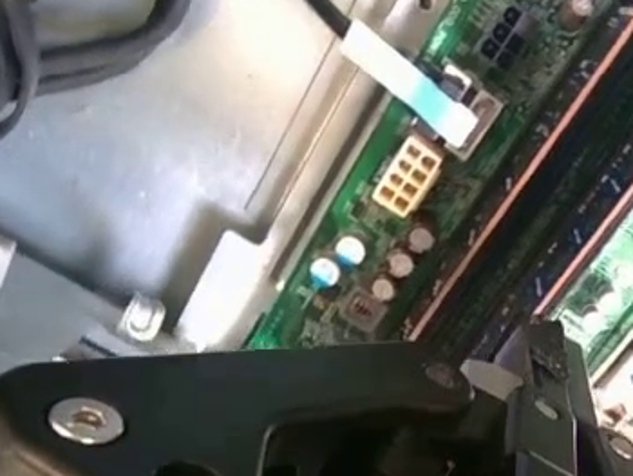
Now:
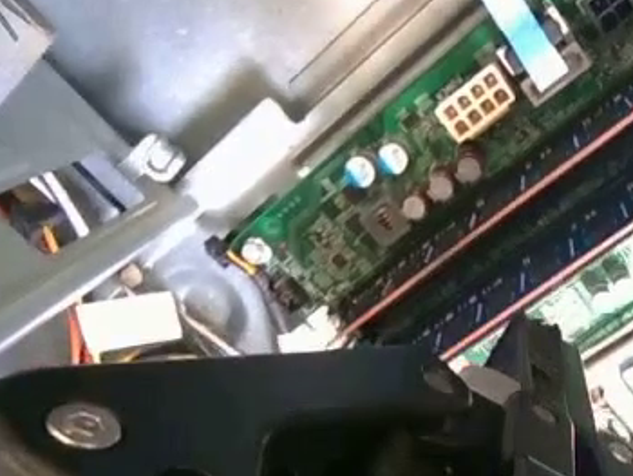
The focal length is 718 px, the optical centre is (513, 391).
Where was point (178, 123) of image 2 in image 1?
[161, 276]
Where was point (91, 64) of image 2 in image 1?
[75, 248]
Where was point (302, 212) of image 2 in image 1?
[289, 323]
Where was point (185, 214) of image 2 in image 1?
hidden
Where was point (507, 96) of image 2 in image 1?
[434, 161]
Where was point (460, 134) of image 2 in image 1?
[402, 209]
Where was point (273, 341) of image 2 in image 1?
hidden
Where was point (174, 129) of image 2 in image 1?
[159, 282]
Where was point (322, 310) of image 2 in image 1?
hidden
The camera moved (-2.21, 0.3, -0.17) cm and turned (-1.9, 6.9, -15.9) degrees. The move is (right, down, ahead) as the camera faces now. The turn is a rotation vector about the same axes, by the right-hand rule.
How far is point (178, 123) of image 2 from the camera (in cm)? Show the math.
Match in image 1: (161, 276)
Lens distortion: small
Without the rotation = (161, 276) rotated by (1.9, -6.9, 15.9) degrees = (97, 131)
Disparity in x = 97 - 178 = -81 px
Pixels from centre = 97 - 513 = -416 px
Depth = (focal length × move right - pixels from centre × move ahead) / disparity = (718 × (-2.21) - (-416) × (-0.17)) / (-81) = (-1586.78 - 70.72) / (-81) = -1657.5 / (-81) = 20.5 cm
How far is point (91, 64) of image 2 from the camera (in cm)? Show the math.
Match in image 1: (75, 248)
Lens distortion: small
Without the rotation = (75, 248) rotated by (1.9, -6.9, 15.9) degrees = (9, 72)
Disparity in x = 9 - 91 = -82 px
Pixels from centre = 9 - 513 = -504 px
Depth = (focal length × move right - pixels from centre × move ahead) / disparity = (718 × (-2.21) - (-504) × (-0.17)) / (-82) = (-1586.78 - 85.68) / (-82) = -1672.46 / (-82) = 20.4 cm
